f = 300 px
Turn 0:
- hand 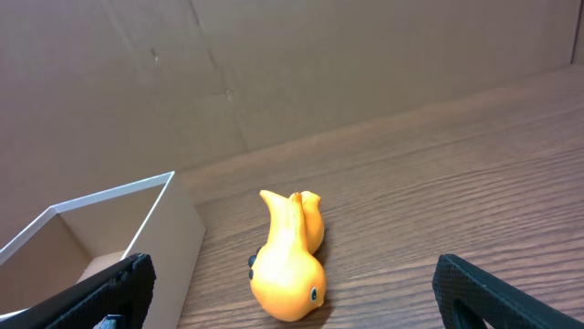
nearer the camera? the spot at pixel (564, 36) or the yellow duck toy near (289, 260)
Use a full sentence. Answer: Measured from the camera, the closer of the spot at pixel (564, 36) and the yellow duck toy near (289, 260) is the yellow duck toy near (289, 260).
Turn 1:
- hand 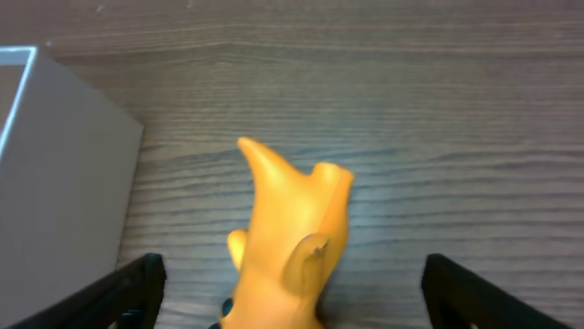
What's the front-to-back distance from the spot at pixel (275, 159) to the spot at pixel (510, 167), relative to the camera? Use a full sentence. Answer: The depth of the spot at pixel (510, 167) exceeds that of the spot at pixel (275, 159) by 4.2 cm.
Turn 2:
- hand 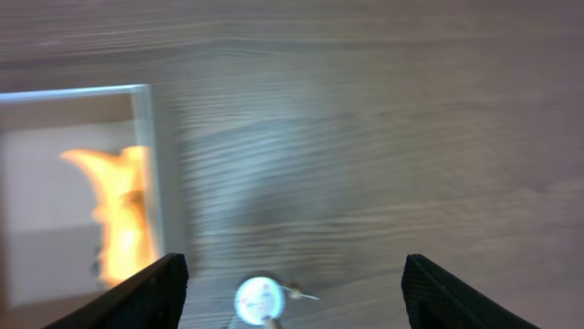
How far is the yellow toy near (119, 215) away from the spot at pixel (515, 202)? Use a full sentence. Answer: The distance from the yellow toy near (119, 215) to the spot at pixel (515, 202) is 45.6 cm.
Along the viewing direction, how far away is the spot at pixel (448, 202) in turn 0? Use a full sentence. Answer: The spot at pixel (448, 202) in turn 0 sits 34.7 cm from the camera.
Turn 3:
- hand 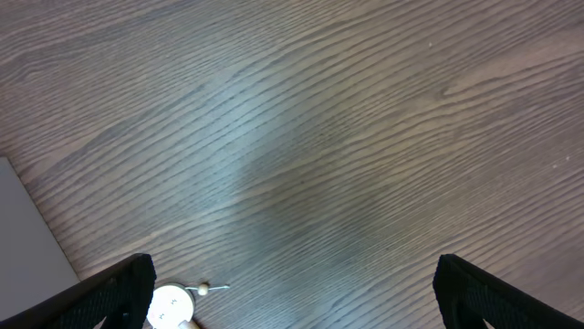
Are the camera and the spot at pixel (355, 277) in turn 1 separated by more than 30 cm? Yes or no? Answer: No.
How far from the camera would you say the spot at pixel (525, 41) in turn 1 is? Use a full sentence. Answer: The z-distance from the camera to the spot at pixel (525, 41) in turn 1 is 24.3 cm.
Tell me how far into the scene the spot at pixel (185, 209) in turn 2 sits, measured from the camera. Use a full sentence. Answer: The estimated depth of the spot at pixel (185, 209) in turn 2 from the camera is 33.0 cm.
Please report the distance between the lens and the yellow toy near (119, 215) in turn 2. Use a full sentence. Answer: The camera is separated from the yellow toy near (119, 215) in turn 2 by 26.0 cm.
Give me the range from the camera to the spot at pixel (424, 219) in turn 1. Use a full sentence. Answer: The spot at pixel (424, 219) in turn 1 lies at roughly 20.8 cm from the camera.
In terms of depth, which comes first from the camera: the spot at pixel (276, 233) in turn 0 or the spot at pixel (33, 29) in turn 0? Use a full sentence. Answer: The nearer to the camera, of the spot at pixel (276, 233) in turn 0 and the spot at pixel (33, 29) in turn 0, is the spot at pixel (276, 233) in turn 0.
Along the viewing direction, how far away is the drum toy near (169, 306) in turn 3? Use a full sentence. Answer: Relative to the camera, the drum toy near (169, 306) in turn 3 sits at a depth of 31.4 cm.
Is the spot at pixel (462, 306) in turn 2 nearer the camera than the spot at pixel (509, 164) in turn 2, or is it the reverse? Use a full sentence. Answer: Between the spot at pixel (462, 306) in turn 2 and the spot at pixel (509, 164) in turn 2, the one more in the foreground is the spot at pixel (462, 306) in turn 2.
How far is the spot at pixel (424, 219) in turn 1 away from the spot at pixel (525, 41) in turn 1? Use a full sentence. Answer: The real-world distance between the spot at pixel (424, 219) in turn 1 and the spot at pixel (525, 41) in turn 1 is approximately 17.6 cm.
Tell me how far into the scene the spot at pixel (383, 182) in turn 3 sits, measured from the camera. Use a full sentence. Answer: The distance from the camera to the spot at pixel (383, 182) in turn 3 is 34.2 cm.
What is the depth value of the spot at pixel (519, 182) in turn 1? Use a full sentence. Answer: Judging by eye, the spot at pixel (519, 182) in turn 1 is 20.9 cm from the camera.
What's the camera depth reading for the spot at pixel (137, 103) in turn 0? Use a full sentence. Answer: In camera coordinates, the spot at pixel (137, 103) in turn 0 has a depth of 58.0 cm.
